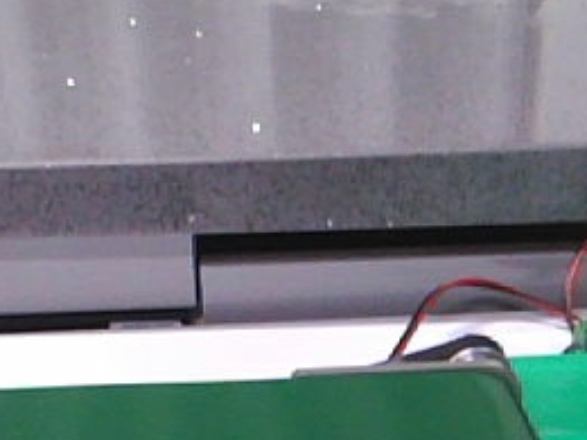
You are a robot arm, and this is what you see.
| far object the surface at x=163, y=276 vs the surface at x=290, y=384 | surface at x=163, y=276 |
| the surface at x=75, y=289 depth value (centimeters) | 57.7 |
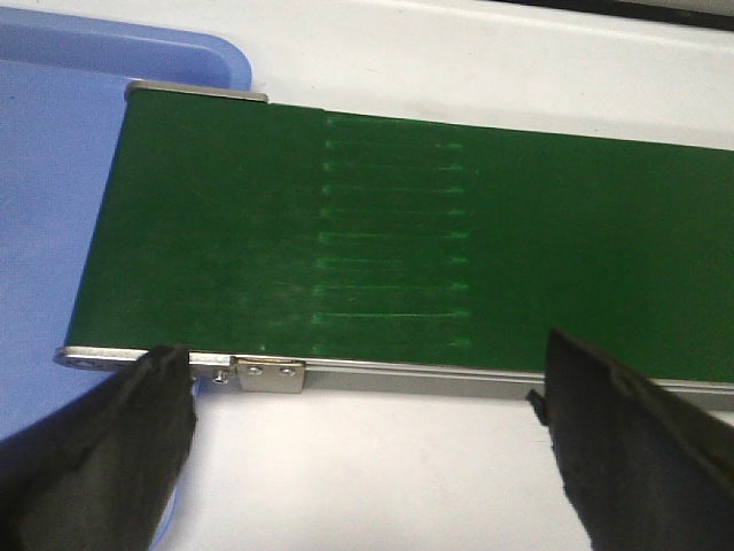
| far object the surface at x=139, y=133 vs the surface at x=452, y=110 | surface at x=452, y=110 |
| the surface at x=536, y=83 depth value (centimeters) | 45.0 |
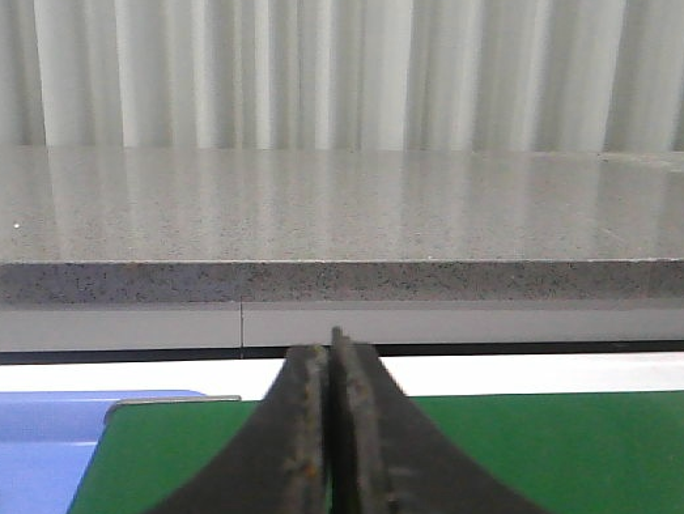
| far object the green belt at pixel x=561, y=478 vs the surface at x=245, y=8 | surface at x=245, y=8 |
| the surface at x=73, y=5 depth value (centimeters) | 105.4 |
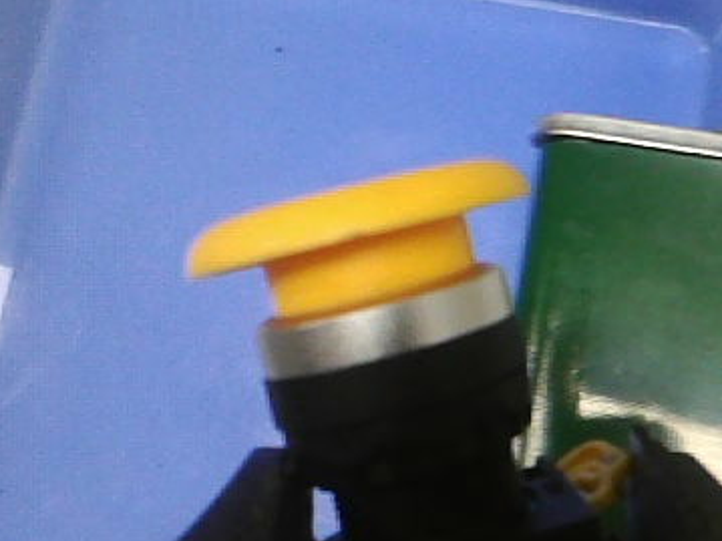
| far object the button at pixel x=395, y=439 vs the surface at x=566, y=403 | surface at x=566, y=403 |
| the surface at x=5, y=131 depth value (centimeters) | 33.3 |
